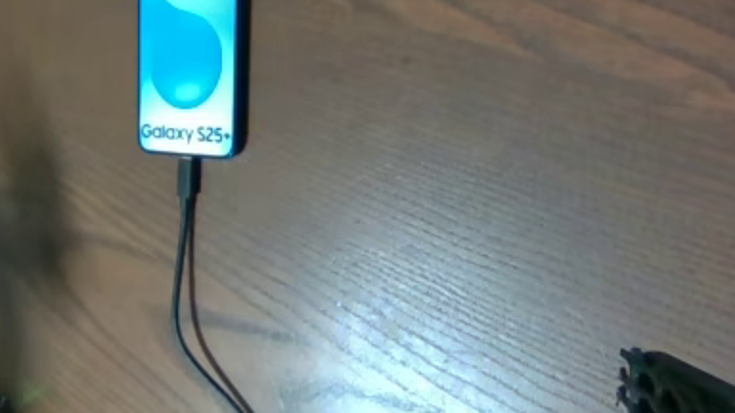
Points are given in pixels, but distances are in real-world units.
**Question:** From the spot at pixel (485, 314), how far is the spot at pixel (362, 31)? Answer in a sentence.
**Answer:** In the real scene, the spot at pixel (485, 314) and the spot at pixel (362, 31) are separated by 152 mm, point to point.

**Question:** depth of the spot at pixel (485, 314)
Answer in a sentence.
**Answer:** Looking through the camera, the spot at pixel (485, 314) is about 308 mm away.

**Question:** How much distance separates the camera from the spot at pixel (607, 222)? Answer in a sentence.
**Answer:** The camera is separated from the spot at pixel (607, 222) by 282 mm.

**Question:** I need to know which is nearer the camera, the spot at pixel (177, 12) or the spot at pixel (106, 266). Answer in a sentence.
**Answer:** In this photo, of the spot at pixel (177, 12) and the spot at pixel (106, 266), the one closer to the camera is the spot at pixel (177, 12).

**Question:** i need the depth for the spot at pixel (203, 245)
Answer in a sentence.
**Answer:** In camera coordinates, the spot at pixel (203, 245) has a depth of 369 mm.

